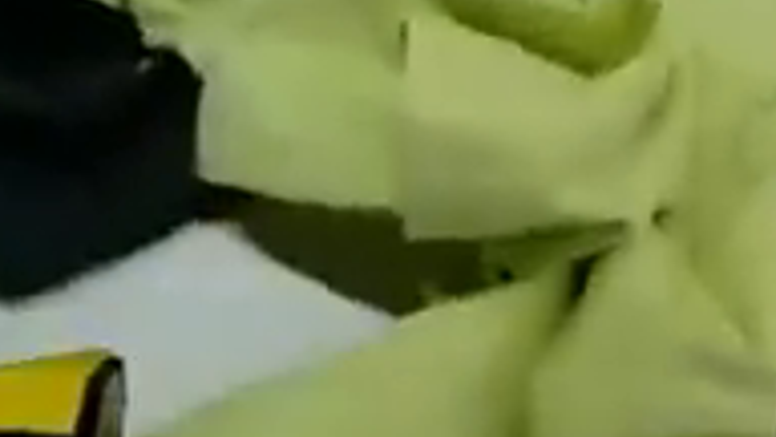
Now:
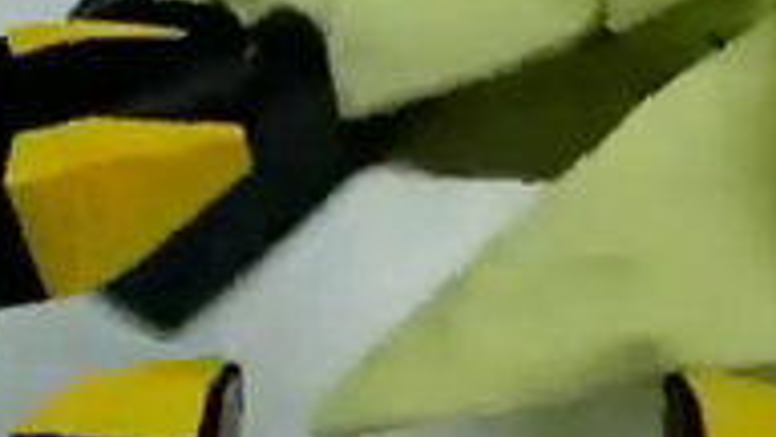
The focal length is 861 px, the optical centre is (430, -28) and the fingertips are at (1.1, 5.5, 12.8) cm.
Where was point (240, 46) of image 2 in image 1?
[137, 59]
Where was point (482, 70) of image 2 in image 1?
[312, 196]
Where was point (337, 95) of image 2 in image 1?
[197, 152]
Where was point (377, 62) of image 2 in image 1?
[235, 140]
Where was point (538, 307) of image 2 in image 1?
out of view
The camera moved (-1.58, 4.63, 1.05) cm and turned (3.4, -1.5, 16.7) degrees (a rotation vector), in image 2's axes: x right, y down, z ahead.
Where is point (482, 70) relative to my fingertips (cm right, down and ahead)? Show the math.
Match in image 1: (312, 196)
Lens distortion: small
With the camera's turn undone = (312, 196) rotated by (-3.4, 1.5, -16.7) degrees = (410, 272)
Parallax in y = 272 - 70 = 202 px
Pixels from centre = 272 - (-28) = 300 px
Depth = (focal length · move down - pixels from centre · move ahead) / parallax = (861 · 4.63 - 300 · 1.05) / 202 = (3986.43 - 315) / 202 = 3671.43 / 202 = 18.2 cm
Right of the camera = (x - centre x) · depth / focal length = (482 - 430) · 18.2 / 861 = 1.1 cm
Down from the camera = (y - centre y) · depth / focal length = (70 - (-28)) · 18.2 / 861 = 2.1 cm
From the fingertips = (right, down, depth) - fingertips = (1.1, 2.1, 18.2) - (1.1, 5.5, 12.8) = (0.0, -3.4, 5.4) cm
Is that point where the fingertips would close? no
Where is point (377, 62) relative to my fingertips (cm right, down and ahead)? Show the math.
Match in image 1: (235, 140)
Lens distortion: small
With the camera's turn undone = (235, 140) rotated by (-3.4, 1.5, -16.7) degrees = (320, 239)
Parallax in y = 239 - 62 = 177 px
Pixels from centre = 239 - (-28) = 267 px
Depth = (focal length · move down - pixels from centre · move ahead) / parallax = (861 · 4.63 - 267 · 1.05) / 177 = (3986.43 - 280.35) / 177 = 3706.08 / 177 = 20.9 cm
Right of the camera = (x - centre x) · depth / focal length = (377 - 430) · 20.9 / 861 = -1.3 cm
Down from the camera = (y - centre y) · depth / focal length = (62 - (-28)) · 20.9 / 861 = 2.2 cm
From the fingertips = (right, down, depth) - fingertips = (-1.3, 2.2, 20.9) - (1.1, 5.5, 12.8) = (-2.4, -3.3, 8.1) cm
Is that point where the fingertips would close? no
